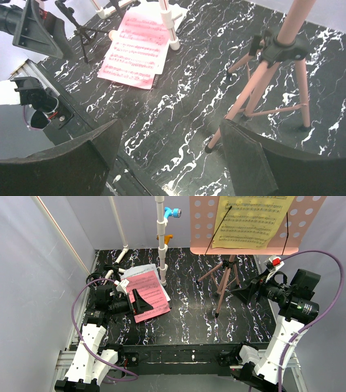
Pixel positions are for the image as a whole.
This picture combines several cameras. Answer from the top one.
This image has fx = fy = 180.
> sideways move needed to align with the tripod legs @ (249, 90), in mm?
From here, 126 mm right.
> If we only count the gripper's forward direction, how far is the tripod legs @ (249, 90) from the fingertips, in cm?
Close to 11.3 cm.
